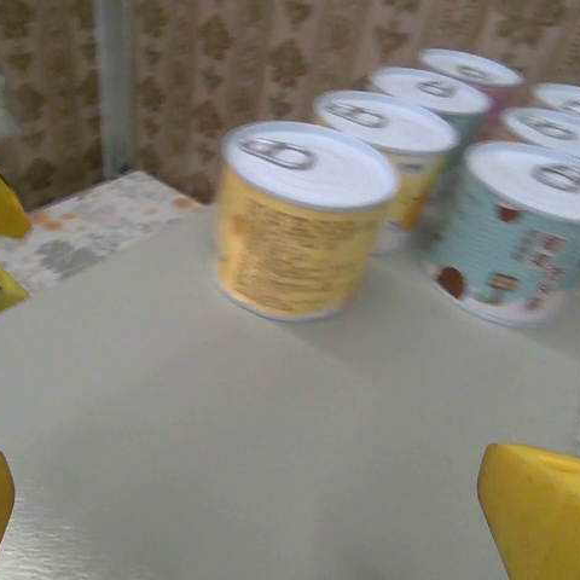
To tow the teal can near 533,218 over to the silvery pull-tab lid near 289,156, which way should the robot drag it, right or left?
left
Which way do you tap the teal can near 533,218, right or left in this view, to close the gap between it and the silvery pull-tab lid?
left
